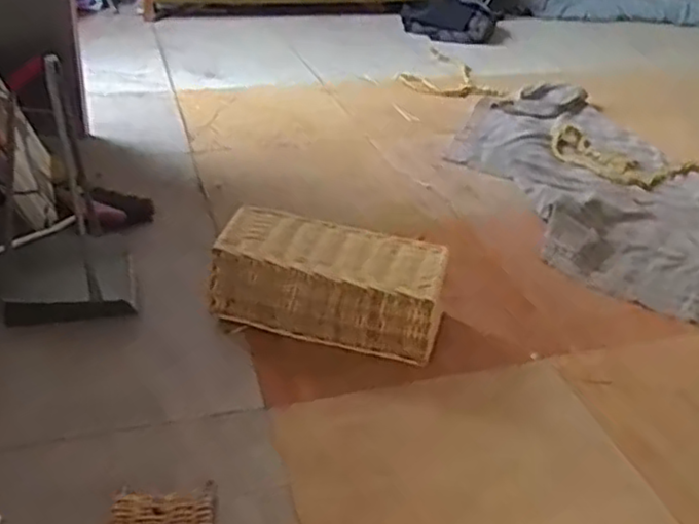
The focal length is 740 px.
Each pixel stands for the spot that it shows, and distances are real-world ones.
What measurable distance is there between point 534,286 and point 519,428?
19.88 inches

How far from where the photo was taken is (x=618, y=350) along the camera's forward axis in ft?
5.663

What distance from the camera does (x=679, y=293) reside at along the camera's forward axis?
6.333ft

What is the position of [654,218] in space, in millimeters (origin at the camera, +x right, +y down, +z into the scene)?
(940, -135, 2271)

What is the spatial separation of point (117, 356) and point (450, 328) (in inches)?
28.55

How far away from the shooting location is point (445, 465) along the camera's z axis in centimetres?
135.7

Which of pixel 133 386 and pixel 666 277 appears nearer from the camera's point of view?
pixel 133 386

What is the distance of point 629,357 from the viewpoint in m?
1.717

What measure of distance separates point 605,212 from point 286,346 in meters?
1.181

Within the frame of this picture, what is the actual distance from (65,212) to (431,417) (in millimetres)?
1119

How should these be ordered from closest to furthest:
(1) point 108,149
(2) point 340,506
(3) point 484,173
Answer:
(2) point 340,506 → (1) point 108,149 → (3) point 484,173

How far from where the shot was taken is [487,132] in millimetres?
2881

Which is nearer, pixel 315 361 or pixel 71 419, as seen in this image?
pixel 71 419

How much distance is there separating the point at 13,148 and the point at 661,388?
160.0 centimetres

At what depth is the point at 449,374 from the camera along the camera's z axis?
1628mm

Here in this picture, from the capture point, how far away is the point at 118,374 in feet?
4.905

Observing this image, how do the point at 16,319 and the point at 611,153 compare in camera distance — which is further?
the point at 611,153

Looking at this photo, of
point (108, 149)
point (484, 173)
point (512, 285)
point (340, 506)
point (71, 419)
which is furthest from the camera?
point (484, 173)

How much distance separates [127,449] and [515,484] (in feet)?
2.344

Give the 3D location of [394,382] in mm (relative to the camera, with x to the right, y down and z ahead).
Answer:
(94, 252, 1576)

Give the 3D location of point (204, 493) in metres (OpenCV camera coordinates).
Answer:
(-0.236, 0.375, 1.234)

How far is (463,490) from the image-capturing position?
131.7 cm

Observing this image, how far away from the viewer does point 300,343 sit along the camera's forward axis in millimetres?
1649
